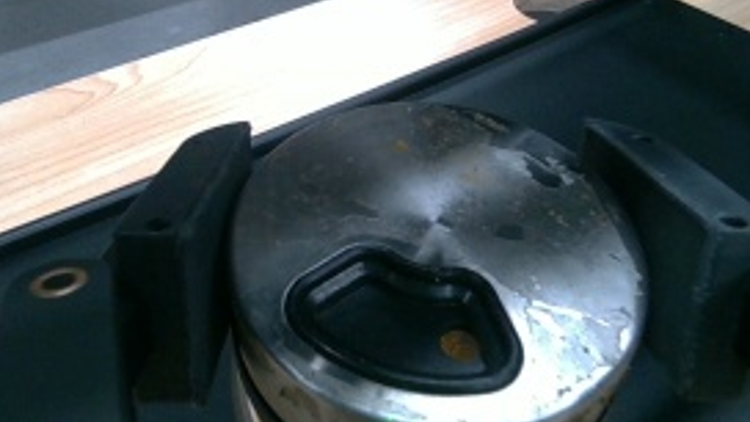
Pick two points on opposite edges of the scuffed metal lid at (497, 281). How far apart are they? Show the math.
Actual span ≈ 4.8 cm
Edges: (232, 281), (643, 281)
Apparent span = 643 - 232 = 411 px
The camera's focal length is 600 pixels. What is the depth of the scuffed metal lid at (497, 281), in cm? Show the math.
Distance = focal length · actual span / apparent span = 600 · 4.8 / 411 = 7.0 cm
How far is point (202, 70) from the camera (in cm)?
34.4
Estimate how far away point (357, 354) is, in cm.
6.1
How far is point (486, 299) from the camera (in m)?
0.07
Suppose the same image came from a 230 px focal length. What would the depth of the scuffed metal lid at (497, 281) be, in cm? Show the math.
Distance = focal length · actual span / apparent span = 230 · 4.8 / 411 = 2.7 cm
